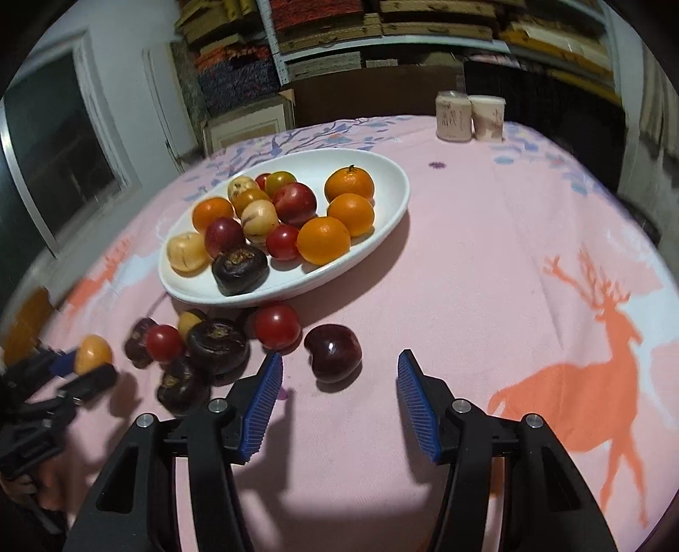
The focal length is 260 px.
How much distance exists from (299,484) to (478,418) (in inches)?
3.64

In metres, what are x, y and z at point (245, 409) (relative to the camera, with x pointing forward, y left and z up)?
(0.076, 0.032, -0.040)

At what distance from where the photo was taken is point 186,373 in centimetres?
13.5

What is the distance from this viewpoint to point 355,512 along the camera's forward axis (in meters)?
0.088

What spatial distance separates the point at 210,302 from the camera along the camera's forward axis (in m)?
0.152

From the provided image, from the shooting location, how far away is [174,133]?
1.122 metres

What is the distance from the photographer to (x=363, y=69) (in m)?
0.935

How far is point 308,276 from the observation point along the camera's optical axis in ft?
0.490

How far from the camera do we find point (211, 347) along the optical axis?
5.39 inches

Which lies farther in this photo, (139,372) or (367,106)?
(367,106)

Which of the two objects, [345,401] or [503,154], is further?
[503,154]

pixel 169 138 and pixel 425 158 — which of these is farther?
pixel 169 138

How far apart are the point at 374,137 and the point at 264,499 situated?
0.521m

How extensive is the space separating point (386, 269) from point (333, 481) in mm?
146

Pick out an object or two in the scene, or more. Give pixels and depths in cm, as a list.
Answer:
- dark red plum (333, 353): 12.8 cm
- paper cup (488, 111): 31.8 cm
- can (453, 116): 33.8 cm
- pink deer-print cloth (531, 263): 16.3 cm

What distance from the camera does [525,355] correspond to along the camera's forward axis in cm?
12.0

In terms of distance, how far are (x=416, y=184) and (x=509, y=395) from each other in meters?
0.247

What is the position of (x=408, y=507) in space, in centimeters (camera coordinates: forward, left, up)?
(8.5, -3.0, -9.8)
